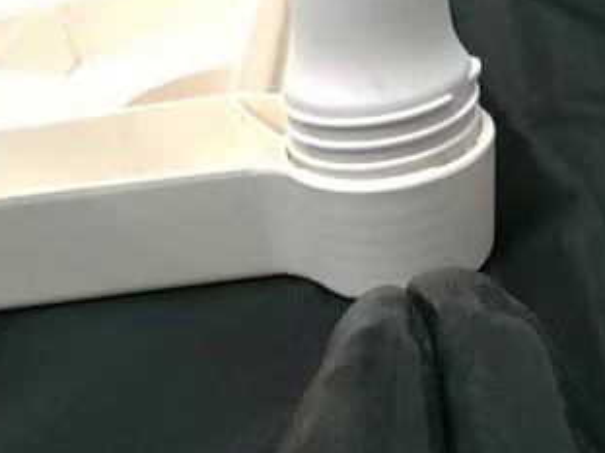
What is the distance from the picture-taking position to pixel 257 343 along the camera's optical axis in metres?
0.20

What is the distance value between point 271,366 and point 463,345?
0.13m

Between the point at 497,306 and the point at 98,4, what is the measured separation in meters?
0.36

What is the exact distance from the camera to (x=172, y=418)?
187 millimetres

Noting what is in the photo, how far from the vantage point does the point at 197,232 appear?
0.692 feet

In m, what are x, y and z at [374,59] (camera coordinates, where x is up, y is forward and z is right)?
(0.037, 0.172, 0.016)

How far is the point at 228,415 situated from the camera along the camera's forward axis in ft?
0.61

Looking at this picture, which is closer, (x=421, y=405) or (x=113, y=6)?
(x=421, y=405)

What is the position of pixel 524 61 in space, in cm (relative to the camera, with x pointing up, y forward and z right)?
(6.4, 29.9, 8.6)

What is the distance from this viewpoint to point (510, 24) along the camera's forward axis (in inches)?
12.84

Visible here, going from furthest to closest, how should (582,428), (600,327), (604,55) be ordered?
(604,55) > (600,327) > (582,428)

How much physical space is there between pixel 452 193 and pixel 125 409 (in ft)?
0.31

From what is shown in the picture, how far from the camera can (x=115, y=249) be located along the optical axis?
0.21 m

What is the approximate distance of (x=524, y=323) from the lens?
7.4 centimetres

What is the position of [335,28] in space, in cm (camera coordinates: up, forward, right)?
(4.4, 17.2, 0.7)

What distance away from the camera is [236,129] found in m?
0.23

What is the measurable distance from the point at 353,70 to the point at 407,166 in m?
0.03

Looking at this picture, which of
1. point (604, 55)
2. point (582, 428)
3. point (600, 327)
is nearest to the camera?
point (582, 428)

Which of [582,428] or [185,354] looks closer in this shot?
[582,428]

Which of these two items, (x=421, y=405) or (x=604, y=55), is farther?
(x=604, y=55)

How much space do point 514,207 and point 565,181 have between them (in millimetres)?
19

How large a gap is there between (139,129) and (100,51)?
0.18 m

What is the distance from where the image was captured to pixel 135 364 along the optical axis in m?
0.21
